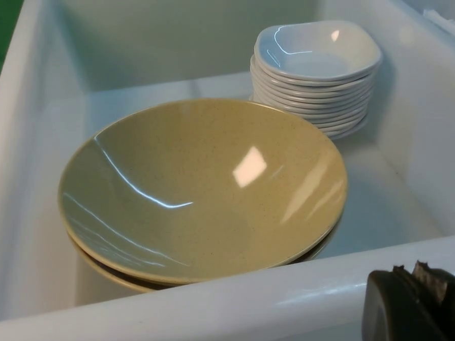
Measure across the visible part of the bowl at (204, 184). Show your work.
Real size ~ 21.6 cm
Opposite edges: (62, 217), (342, 160)
Size in the image = sqrt((342 - 62)**2 + (217 - 160)**2) = 286 px
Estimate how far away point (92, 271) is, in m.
0.406
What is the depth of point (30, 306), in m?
0.299
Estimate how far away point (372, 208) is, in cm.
45.5
